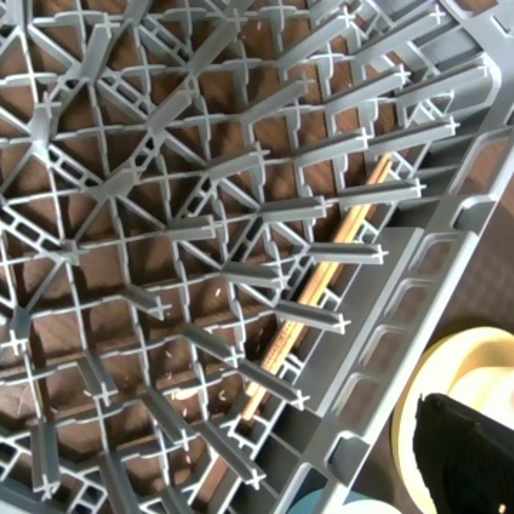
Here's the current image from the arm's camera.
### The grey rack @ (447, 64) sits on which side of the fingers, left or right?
right

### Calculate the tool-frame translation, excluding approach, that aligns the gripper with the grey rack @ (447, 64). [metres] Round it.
right by 0.22; up by 0.05

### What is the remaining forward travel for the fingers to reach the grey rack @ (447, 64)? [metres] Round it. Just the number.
0.35

